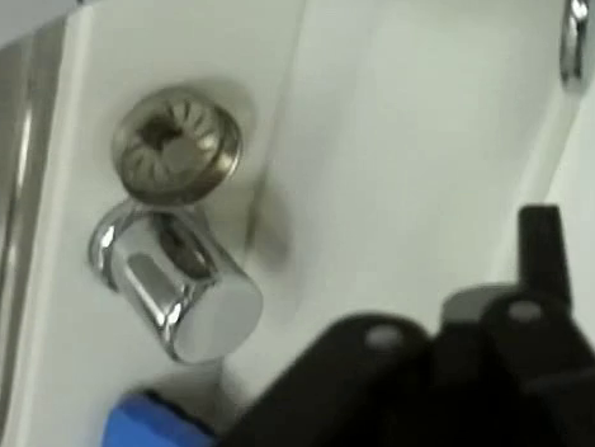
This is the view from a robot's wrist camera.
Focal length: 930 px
Prompt: Please tell me the depth of the spot at column 379, row 250 as seen from the camera.
Options: 394 mm | 110 mm | 208 mm | 744 mm
Response: 394 mm

Prompt: Report the depth value at the spot at column 471, row 28.
Options: 335 mm | 168 mm
Response: 335 mm

Prompt: From the camera, how far is the spot at column 534, row 10?
Options: 1257 mm | 155 mm | 311 mm | 625 mm
Response: 311 mm

Prompt: Say the depth of the spot at column 33, row 222.
Options: 590 mm | 406 mm | 857 mm
Response: 406 mm

Prompt: Is the spot at column 173, row 288 more distant from the camera than 200 mm?
Options: Yes | No
Response: Yes

Prompt: From the viewpoint of this shot, is the spot at column 585, row 292 under 200 mm away?
Options: Yes | No
Response: No

Prompt: Please compute the straight-line distance between the spot at column 173, row 288 and the spot at column 379, row 250.
Options: 366 mm | 85 mm | 41 mm | 176 mm
Response: 85 mm

Prompt: Range to the spot at column 565, row 95?
Options: 846 mm | 507 mm | 182 mm | 303 mm
Response: 303 mm

